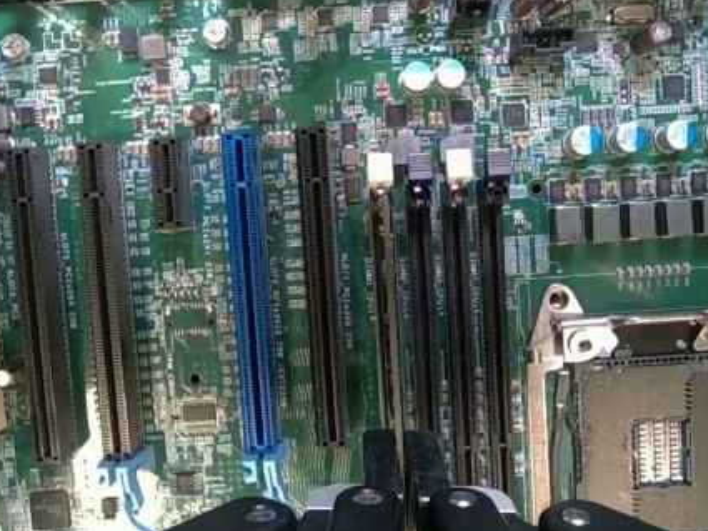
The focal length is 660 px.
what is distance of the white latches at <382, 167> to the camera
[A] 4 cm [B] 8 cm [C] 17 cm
[C]
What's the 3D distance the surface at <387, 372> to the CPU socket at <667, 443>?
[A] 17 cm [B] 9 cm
[B]
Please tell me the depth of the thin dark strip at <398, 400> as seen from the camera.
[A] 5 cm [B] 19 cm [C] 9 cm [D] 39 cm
[B]
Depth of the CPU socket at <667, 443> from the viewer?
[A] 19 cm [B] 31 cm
[A]
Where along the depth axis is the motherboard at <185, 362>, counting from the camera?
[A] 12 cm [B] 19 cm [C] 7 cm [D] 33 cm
[B]
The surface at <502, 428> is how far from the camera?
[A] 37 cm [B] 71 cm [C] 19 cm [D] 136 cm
[C]
